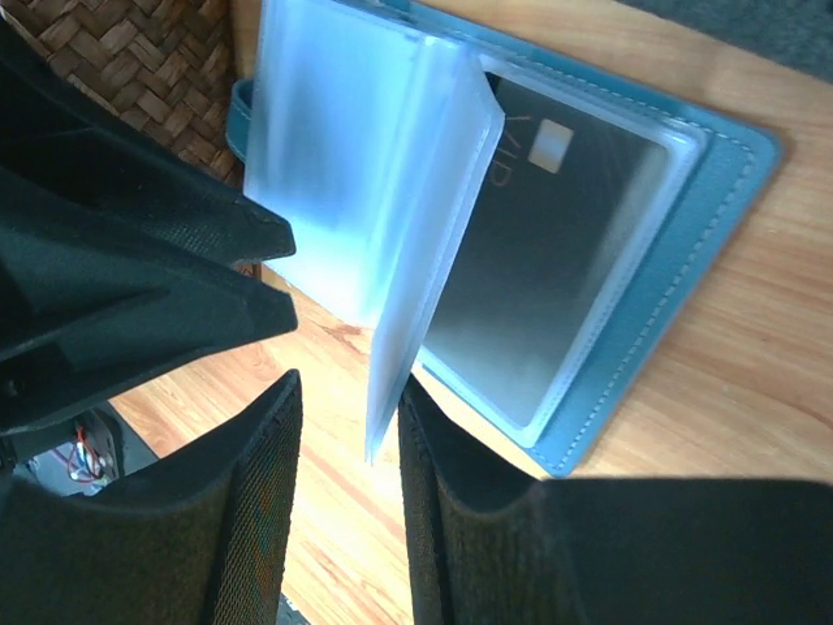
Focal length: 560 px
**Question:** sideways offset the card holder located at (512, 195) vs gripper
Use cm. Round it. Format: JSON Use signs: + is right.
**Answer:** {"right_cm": 4}

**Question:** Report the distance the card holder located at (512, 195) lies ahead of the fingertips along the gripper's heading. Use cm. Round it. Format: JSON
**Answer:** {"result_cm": 3}

